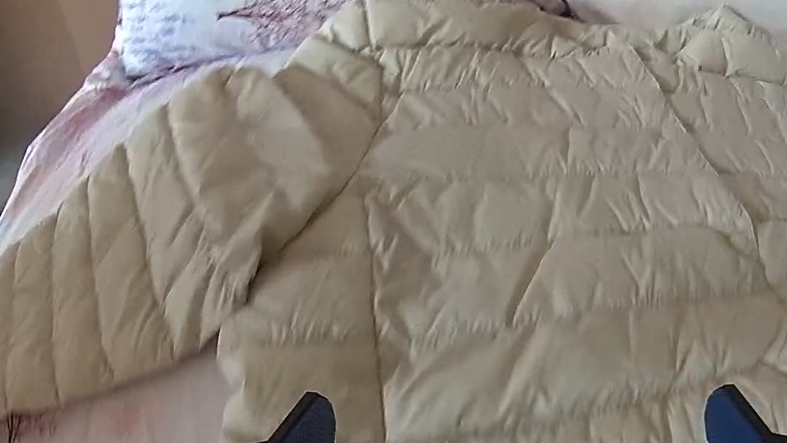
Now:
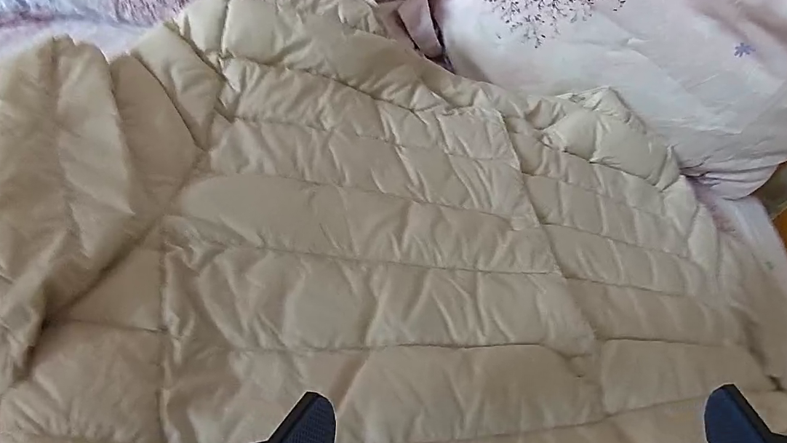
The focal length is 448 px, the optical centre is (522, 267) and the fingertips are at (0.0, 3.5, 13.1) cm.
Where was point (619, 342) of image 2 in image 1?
[775, 224]
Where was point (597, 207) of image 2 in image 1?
[740, 113]
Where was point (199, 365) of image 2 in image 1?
[405, 271]
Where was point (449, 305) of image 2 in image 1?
[617, 201]
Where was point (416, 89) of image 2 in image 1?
[552, 41]
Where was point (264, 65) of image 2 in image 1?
[414, 48]
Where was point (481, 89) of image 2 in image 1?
[610, 30]
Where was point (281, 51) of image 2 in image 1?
[424, 34]
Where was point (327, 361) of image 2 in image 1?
[516, 254]
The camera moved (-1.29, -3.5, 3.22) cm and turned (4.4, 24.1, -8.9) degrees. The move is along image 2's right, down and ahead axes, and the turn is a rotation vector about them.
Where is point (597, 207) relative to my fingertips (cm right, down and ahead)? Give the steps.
In image 1: (740, 113)
Lens distortion: too large to triangulate
Estimated depth ~ 33.9 cm
Right of the camera = (x - centre x) * depth / focal length = (597 - 522) * 33.9 / 448 = 5.7 cm
Down from the camera = (y - centre y) * depth / focal length = (207 - 267) * 33.9 / 448 = -4.5 cm
Offset = (right, down, depth) - fingertips = (5.7, -4.5, 33.9) - (0.0, 3.5, 13.1) = (5.7, -8.0, 20.8) cm
Would closing now pinch that exact spot? no
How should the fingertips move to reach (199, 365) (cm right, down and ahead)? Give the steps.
In image 1: (405, 271)
Lens distortion: too large to triangulate
Estimated depth ~ 12.9 cm
Right of the camera ~ -11.8 cm
Down from the camera ~ 3.6 cm
Offset = (right, down, depth) - fingertips = (-11.8, 3.6, 12.9) - (0.0, 3.5, 13.1) = (-11.8, 0.1, -0.2) cm
Would closing now pinch that exact spot? no
